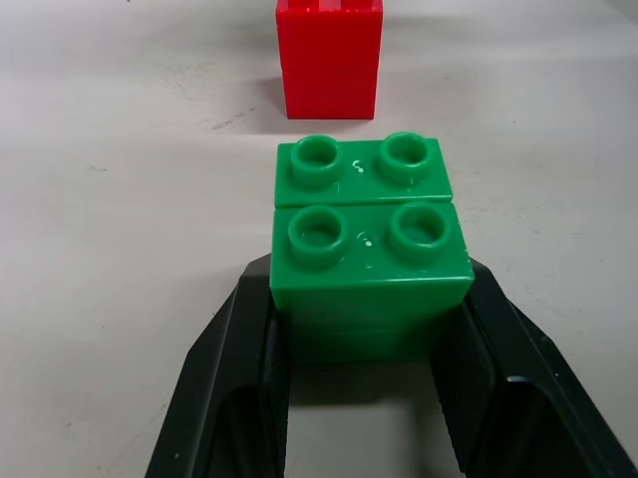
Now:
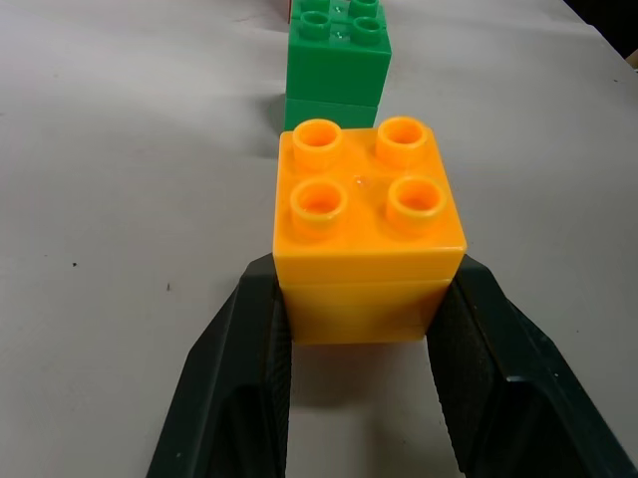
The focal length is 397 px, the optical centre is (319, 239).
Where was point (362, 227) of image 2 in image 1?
moved
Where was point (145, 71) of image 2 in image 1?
[83, 256]
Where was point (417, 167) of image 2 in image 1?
moved
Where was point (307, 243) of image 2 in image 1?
moved
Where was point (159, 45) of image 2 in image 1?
[107, 201]
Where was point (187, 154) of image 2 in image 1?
[138, 433]
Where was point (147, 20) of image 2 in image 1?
[93, 159]
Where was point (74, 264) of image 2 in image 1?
out of view
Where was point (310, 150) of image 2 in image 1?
moved
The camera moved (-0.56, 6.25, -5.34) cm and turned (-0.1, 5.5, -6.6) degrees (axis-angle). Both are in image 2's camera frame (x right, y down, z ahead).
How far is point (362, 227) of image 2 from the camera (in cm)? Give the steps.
In image 1: it moved, so can't triangulate
Depth ≈ 6.9 cm
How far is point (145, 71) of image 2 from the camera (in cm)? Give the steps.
In image 1: (83, 256)
Lens distortion: small
Without the rotation = (83, 256) rotated by (0.1, -5.5, 6.6) degrees = (28, 225)
Disparity in y = 225 − 71 = 154 px
Pixels from centre = 225 − 239 = -14 px
Depth = (focal length × move down − pixels from centre × move ahead) ÷ disparity = (397 × 6.25 − (-14) × (-5.34)) ÷ 154 = (2481.25 − 74.76) ÷ 154 = 2406.49 ÷ 154 = 15.6 cm
